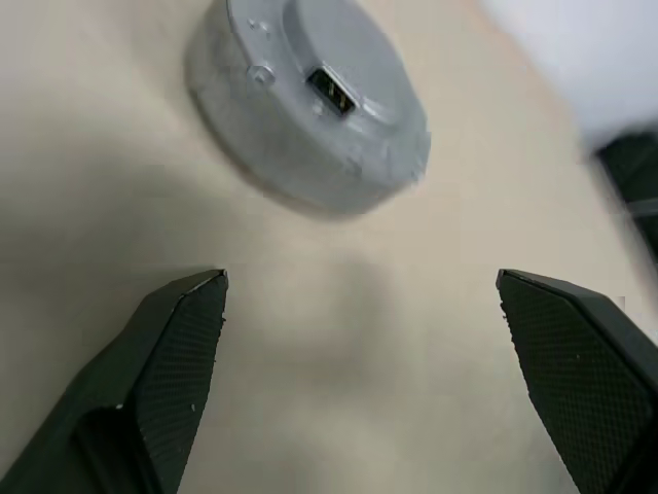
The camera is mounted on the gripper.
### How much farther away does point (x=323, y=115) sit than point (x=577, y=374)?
about 3.3 centimeters

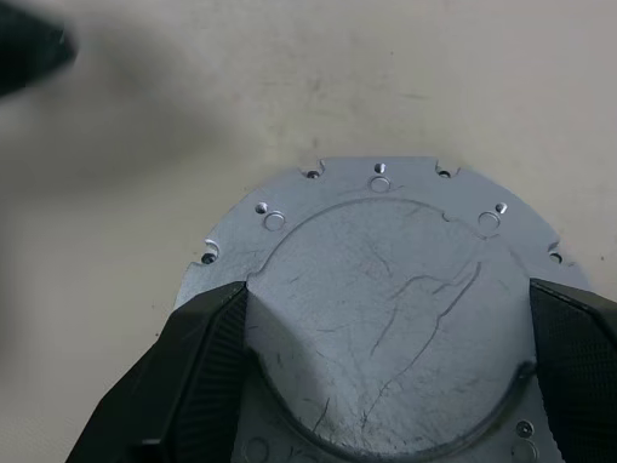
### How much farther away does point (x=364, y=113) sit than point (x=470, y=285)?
about 6.8 centimeters

